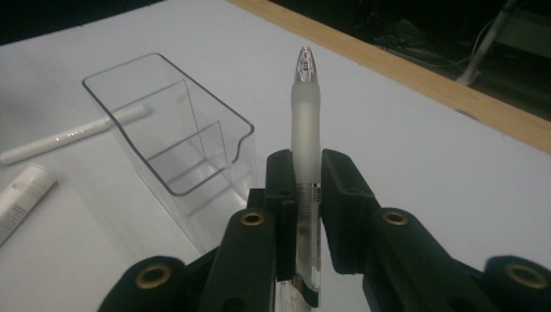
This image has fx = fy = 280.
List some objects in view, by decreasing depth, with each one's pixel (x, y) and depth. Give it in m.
- clear plastic container: [190, 148]; 0.297 m
- white tube: [25, 191]; 0.236 m

